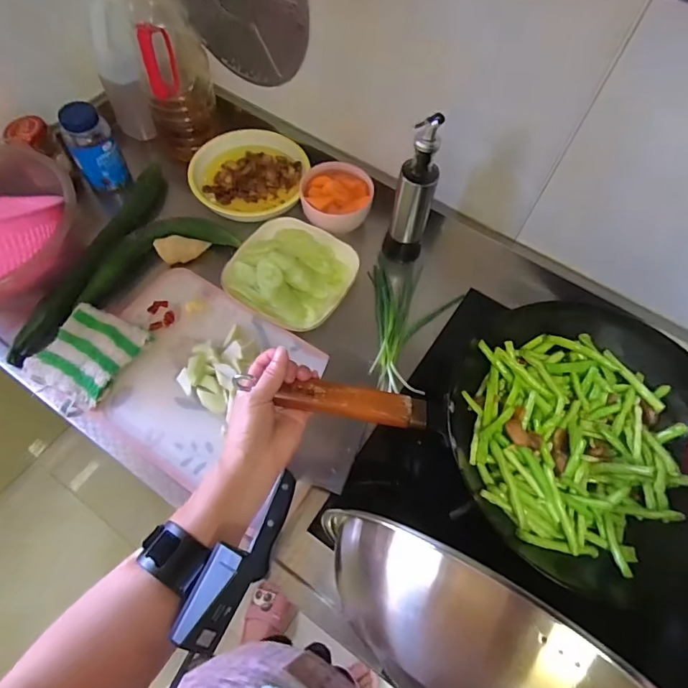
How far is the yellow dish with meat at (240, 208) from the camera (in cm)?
77.9
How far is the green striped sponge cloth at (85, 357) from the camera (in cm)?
61.9
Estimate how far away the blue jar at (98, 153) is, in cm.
73.6
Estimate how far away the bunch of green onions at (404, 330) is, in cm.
68.3
